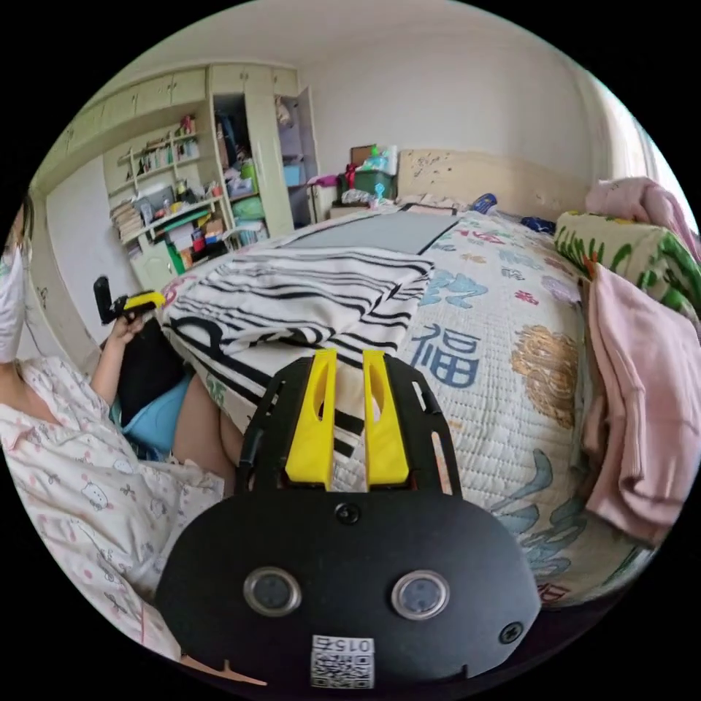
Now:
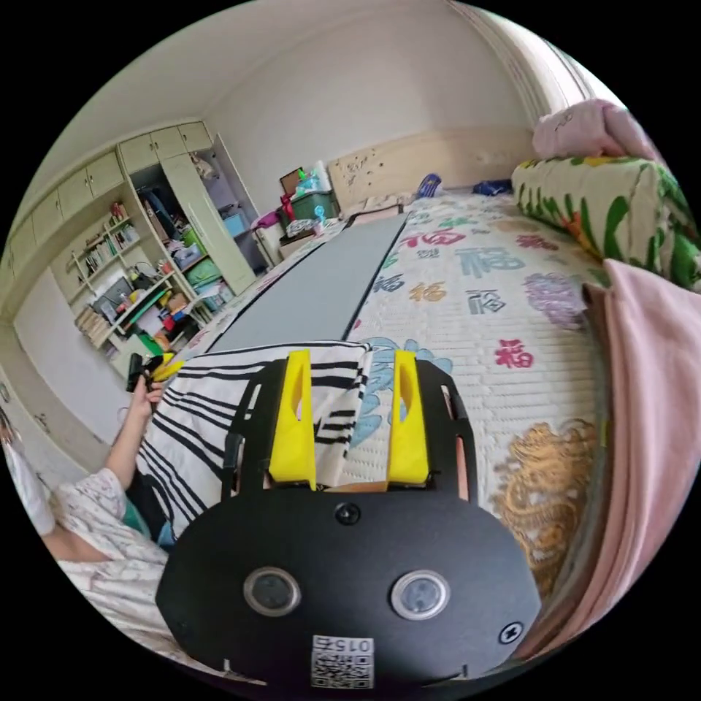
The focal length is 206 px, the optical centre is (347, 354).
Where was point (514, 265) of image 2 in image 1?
[537, 267]
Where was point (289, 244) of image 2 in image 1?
[339, 208]
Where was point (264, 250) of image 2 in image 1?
[313, 207]
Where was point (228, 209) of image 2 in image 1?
[291, 158]
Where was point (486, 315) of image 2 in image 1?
[513, 278]
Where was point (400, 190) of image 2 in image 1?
[458, 197]
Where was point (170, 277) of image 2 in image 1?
[216, 201]
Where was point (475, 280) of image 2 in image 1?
[508, 263]
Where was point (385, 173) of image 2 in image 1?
[450, 177]
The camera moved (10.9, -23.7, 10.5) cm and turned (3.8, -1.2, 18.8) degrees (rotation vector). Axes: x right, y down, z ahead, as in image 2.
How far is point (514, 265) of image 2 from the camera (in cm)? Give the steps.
In image 1: (537, 267)
Lens distortion: too large to triangulate
Estimated depth ≈ 40.4 cm
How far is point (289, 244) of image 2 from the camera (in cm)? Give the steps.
In image 1: (339, 208)
Lens distortion: too large to triangulate
Estimated depth ≈ 227.3 cm
